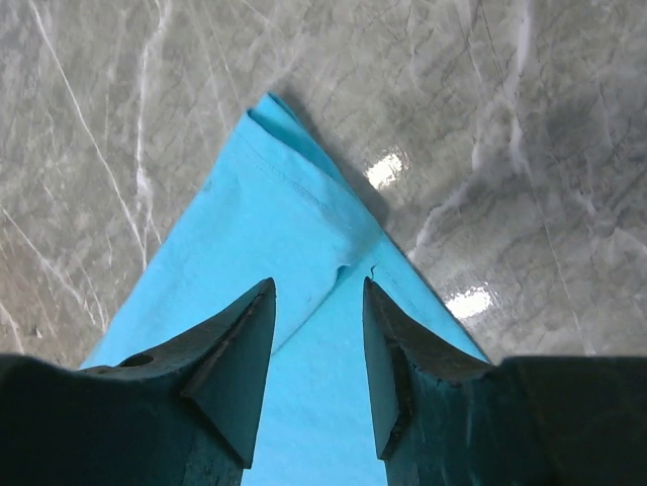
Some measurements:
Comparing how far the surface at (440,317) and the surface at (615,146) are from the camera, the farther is the surface at (440,317).
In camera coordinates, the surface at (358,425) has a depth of 23 centimetres.
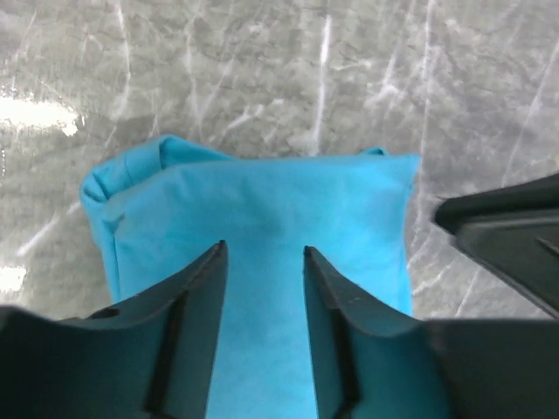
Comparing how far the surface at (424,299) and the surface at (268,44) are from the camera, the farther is the surface at (424,299).
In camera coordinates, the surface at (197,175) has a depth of 18 centimetres.
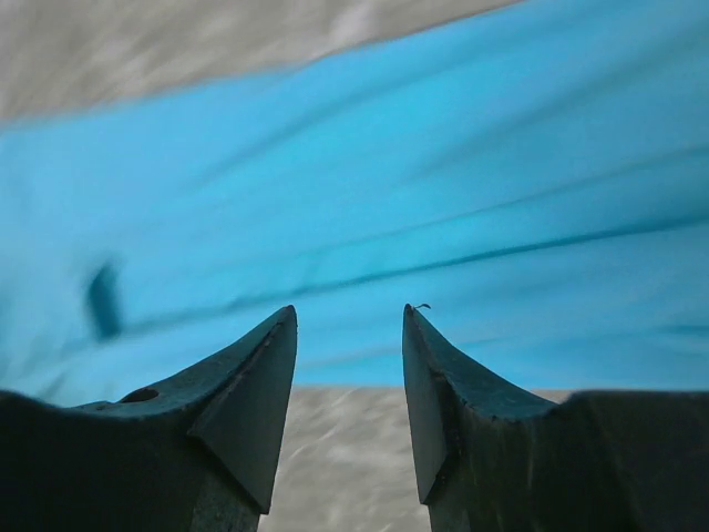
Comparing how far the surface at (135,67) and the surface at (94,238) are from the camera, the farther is the surface at (94,238).
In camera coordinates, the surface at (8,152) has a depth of 30 centimetres.
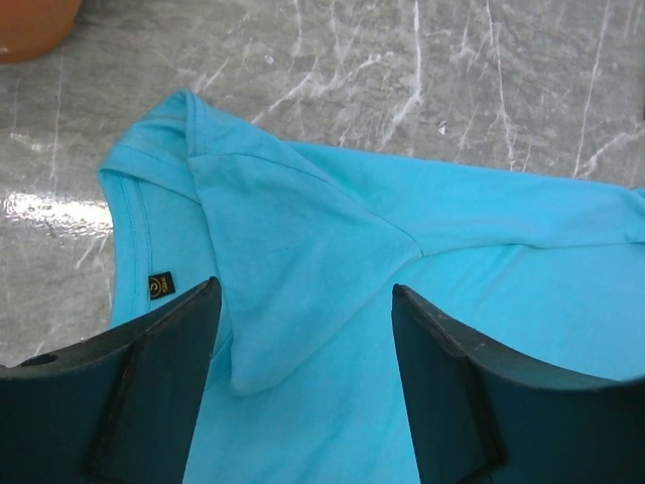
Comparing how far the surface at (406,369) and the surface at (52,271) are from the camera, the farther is the surface at (52,271).
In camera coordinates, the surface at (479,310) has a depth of 38 centimetres.
